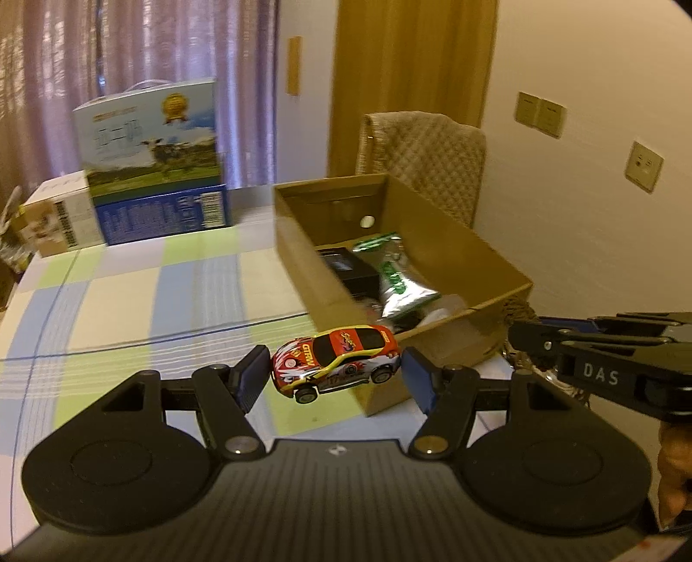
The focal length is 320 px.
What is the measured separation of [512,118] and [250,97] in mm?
1123

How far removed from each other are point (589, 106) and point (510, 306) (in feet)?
2.34

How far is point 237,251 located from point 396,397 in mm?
380

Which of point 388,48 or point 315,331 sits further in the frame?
point 388,48

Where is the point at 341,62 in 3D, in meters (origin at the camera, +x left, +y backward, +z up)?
(-0.008, -0.658, 0.510)

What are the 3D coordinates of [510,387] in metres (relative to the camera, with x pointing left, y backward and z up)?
(-0.053, -0.084, -0.034)

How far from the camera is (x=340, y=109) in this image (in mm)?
736

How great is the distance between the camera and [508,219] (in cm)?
87.3

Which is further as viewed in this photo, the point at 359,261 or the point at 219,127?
the point at 219,127

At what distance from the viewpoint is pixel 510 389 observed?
0.08 metres

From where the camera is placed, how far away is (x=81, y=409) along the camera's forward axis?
0.919 ft

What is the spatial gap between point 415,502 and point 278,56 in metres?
1.55

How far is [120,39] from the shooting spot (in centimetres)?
89.8

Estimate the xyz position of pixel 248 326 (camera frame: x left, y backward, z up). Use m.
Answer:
(0.122, -0.426, -0.072)

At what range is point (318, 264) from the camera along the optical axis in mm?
343

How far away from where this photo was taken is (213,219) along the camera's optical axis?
1.966 feet

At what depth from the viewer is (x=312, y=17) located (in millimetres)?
727

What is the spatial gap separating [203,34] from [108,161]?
1.08 m

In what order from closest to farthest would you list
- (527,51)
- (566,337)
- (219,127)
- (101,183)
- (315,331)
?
(566,337)
(315,331)
(101,183)
(527,51)
(219,127)

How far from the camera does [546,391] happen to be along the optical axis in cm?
7.6

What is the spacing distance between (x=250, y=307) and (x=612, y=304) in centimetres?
80.3

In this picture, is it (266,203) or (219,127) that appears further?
(219,127)

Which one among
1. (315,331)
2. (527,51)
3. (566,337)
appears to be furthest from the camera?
(527,51)
